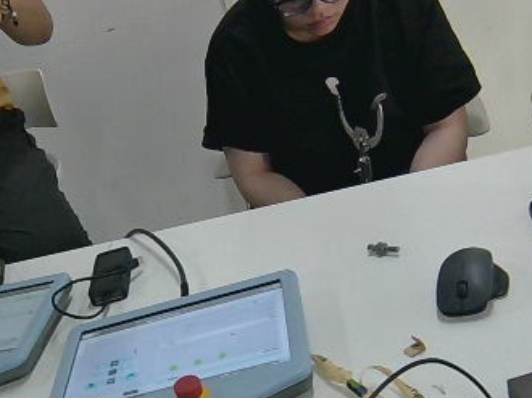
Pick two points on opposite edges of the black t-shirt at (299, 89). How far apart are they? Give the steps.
Physical span ≈ 50.0 cm
Edge pixels: (207, 117), (457, 43)
Span in pixels = sqrt((457 - 207)^2 + (117 - 43)^2) = 261 px
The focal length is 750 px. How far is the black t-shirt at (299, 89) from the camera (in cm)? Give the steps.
Depth = focal length * physical span / span in pixels = 750 * 50.0 / 261 = 143.7 cm
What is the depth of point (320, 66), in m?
1.396
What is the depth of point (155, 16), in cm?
222.2
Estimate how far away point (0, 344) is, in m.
0.983
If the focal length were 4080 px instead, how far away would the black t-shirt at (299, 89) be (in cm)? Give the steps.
Depth = focal length * physical span / span in pixels = 4080 * 50.0 / 261 = 781.6 cm
